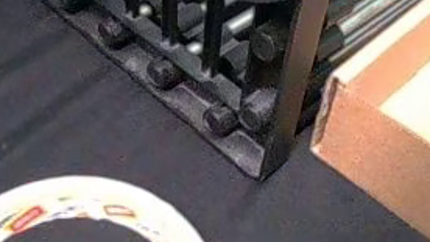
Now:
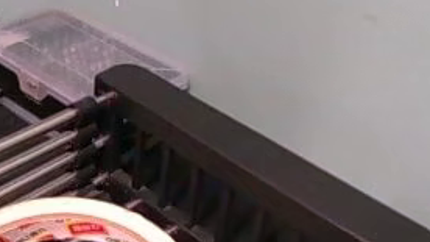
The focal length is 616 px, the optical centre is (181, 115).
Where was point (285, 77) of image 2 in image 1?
out of view
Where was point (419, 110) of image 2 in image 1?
out of view
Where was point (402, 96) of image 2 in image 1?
out of view
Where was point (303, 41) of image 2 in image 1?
out of view
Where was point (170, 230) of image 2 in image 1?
out of view
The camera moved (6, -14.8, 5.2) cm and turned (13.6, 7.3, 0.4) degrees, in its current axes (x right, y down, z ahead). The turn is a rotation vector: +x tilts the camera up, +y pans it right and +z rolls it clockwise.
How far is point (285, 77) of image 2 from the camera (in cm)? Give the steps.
Same point in image 1: out of view, so can't triangulate
Depth ≈ 41.3 cm
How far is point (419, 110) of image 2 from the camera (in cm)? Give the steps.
Same point in image 1: out of view, so can't triangulate
Depth ≈ 35.6 cm
